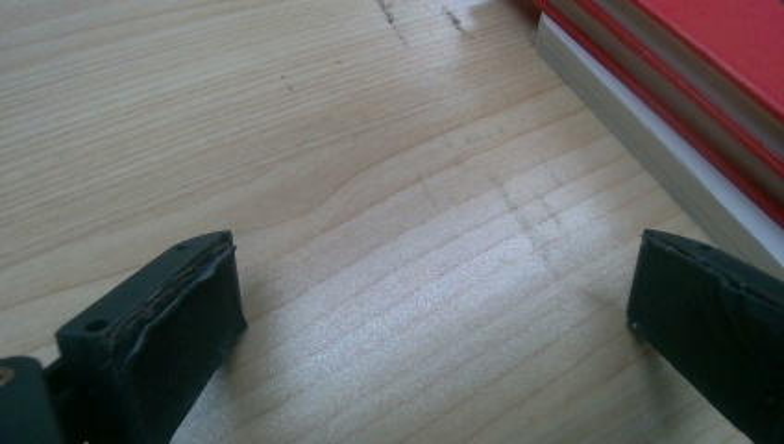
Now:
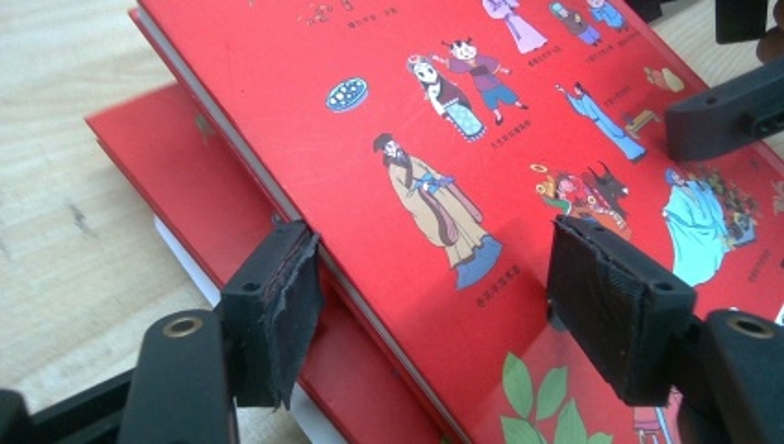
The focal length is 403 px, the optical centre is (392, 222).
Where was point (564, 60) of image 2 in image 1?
out of view
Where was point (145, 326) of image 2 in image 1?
[530, 116]
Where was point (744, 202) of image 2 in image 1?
out of view
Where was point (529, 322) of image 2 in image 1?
moved
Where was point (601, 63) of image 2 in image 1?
out of view
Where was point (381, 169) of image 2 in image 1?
out of view
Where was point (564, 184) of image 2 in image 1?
out of view
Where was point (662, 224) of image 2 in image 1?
out of view
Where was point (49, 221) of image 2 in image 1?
[432, 22]
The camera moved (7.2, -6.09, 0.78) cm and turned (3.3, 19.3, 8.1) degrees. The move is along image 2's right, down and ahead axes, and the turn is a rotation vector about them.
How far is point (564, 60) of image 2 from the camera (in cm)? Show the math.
Match in image 1: out of view, so can't triangulate
Depth ≈ 14.0 cm
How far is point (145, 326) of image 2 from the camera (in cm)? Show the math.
Match in image 1: (530, 116)
Lens distortion: small
With the camera's turn undone = (530, 116) rotated by (-3.3, -19.3, -8.1) degrees = (375, 137)
Parallax in x = 375 - 145 = 230 px
Pixels from centre = 375 - 392 = -17 px
Depth = (focal length × move right - pixels from centre × move ahead) / parallax = (403 × 7.2 - (-17) × 0.78) / 230 = (2901.6 - (-13.26)) / 230 = 2914.86 / 230 = 12.7 cm
